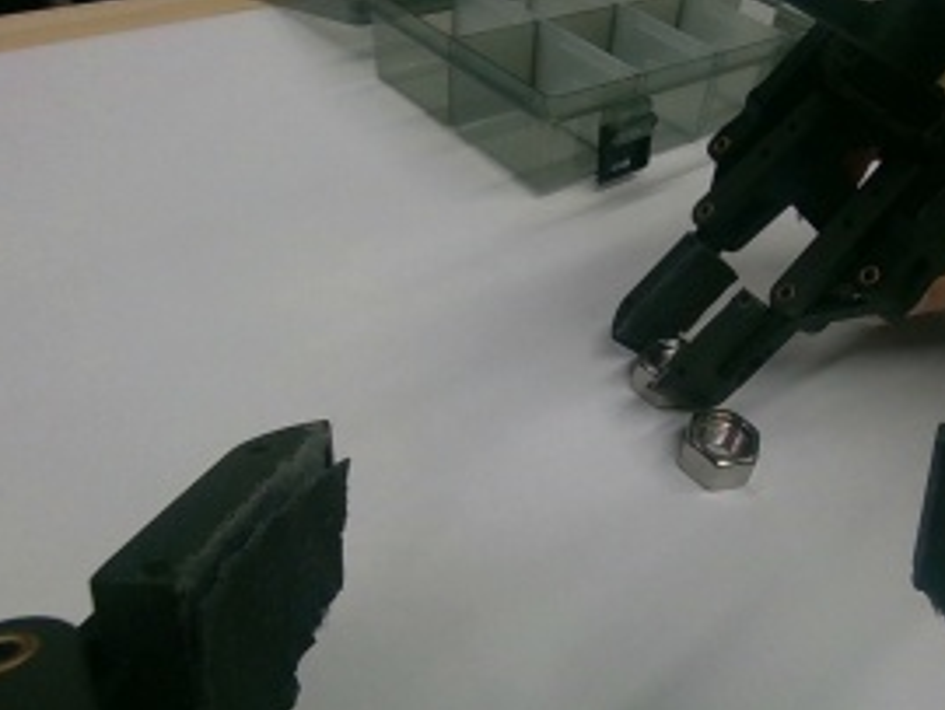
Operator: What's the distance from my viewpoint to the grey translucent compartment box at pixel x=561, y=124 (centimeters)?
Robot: Around 29.1 centimeters.
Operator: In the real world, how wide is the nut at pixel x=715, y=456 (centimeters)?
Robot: About 2.3 centimeters, judging by the image.
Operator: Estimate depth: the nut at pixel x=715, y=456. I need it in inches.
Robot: 8.7 inches.
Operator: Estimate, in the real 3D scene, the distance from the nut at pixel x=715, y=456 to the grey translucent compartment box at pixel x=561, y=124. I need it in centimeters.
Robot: 15.0 centimeters
